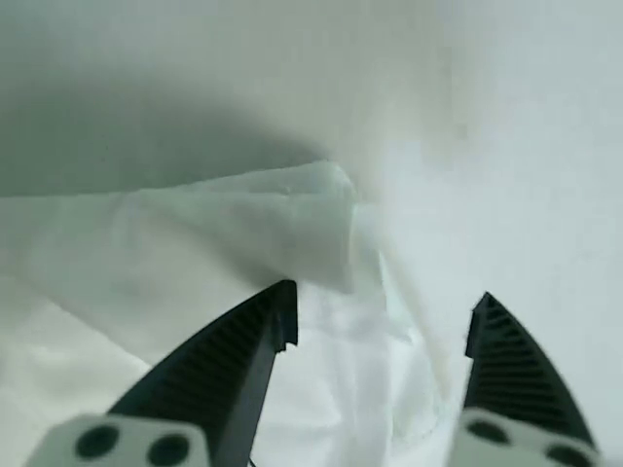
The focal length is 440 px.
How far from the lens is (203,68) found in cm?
13.3

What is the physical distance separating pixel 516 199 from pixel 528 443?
0.100 meters

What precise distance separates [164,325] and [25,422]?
0.079 meters

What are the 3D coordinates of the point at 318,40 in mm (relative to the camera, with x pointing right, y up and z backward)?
(-1, 58, -132)

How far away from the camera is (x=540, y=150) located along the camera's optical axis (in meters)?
0.149

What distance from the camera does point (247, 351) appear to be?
102mm

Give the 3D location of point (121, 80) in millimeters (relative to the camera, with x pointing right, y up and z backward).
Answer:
(-60, 46, -133)

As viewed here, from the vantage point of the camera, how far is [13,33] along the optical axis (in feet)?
0.415

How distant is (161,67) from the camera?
132mm

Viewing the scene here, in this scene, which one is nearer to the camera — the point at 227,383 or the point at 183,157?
the point at 227,383

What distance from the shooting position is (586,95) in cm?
14.4

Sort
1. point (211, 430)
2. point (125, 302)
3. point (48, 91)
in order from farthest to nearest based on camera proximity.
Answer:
1. point (125, 302)
2. point (48, 91)
3. point (211, 430)

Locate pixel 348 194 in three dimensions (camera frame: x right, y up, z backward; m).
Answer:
(0.010, 0.013, -0.148)

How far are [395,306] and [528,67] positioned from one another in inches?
3.59

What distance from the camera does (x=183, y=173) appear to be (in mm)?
144

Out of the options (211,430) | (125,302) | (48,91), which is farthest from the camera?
(125,302)

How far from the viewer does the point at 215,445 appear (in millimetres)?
75

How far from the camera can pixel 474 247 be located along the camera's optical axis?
0.160 metres

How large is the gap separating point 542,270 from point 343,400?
0.300 ft

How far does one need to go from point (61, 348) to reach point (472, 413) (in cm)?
15.4

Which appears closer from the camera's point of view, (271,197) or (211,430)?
(211,430)

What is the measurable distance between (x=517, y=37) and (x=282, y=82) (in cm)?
7.4

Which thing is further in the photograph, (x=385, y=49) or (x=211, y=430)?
(x=385, y=49)
